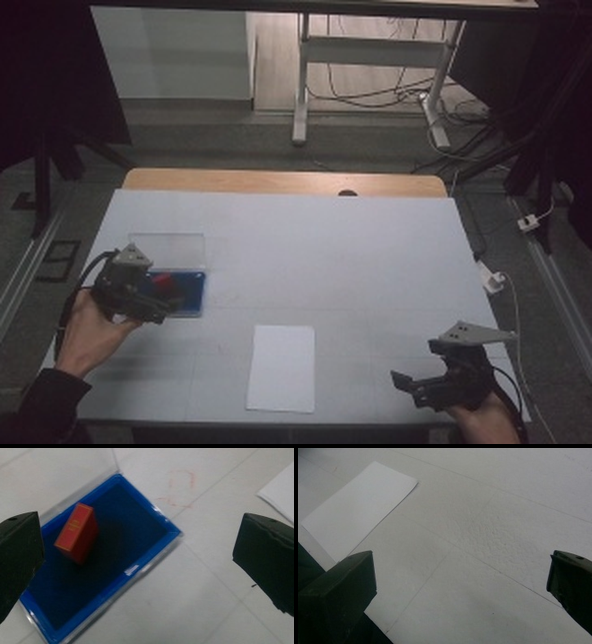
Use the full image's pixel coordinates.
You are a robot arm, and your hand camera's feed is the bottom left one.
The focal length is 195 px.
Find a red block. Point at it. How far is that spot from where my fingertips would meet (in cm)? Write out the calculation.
Where the fingertips would meet: pixel (134, 528), depth ≈ 10.8 cm
Red block: pixel (75, 534), depth ≈ 12.1 cm
Forward = object depth - fingertip depth = 12.1 - 10.8 = 1.3 cm
Right of the fingertips ≈ -3.6 cm
Down from the fingertips ≈ 0.3 cm
Total distance = √(forward² + right² + down²) = √(1.3² + (-3.6)² + 0.3²) = 3.8 cm
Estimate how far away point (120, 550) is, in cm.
16.0
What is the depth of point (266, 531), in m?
0.071
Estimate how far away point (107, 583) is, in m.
0.150
